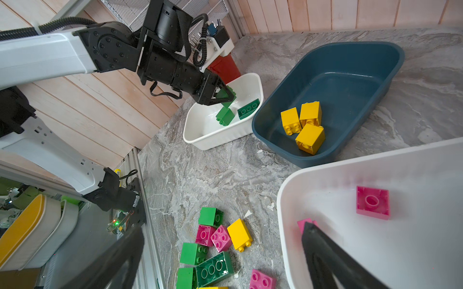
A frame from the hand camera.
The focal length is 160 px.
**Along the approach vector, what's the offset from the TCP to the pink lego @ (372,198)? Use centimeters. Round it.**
The fingertips would draw even with the pink lego @ (372,198) after a forward move of 10 cm.

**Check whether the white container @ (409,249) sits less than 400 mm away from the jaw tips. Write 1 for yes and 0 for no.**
1

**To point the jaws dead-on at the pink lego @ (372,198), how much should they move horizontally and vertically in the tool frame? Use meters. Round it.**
To line the gripper up with the pink lego @ (372,198) in its own frame, it should move 0.20 m right and 0.07 m down.

